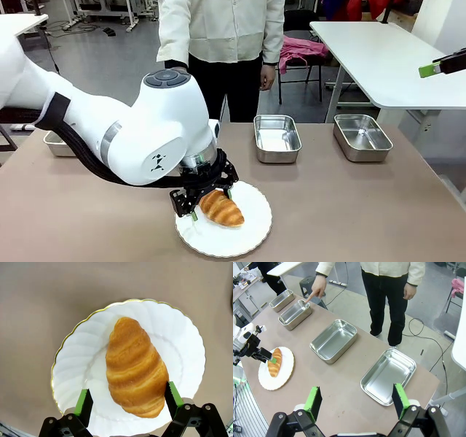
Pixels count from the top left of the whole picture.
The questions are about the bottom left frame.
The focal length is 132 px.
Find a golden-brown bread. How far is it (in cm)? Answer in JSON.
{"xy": [134, 367], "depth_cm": 12.8}
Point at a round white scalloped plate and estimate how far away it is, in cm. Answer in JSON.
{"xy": [76, 356], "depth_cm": 14.5}
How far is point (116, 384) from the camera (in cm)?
13.5
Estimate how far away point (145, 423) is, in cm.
21.1
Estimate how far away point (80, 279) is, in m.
0.125
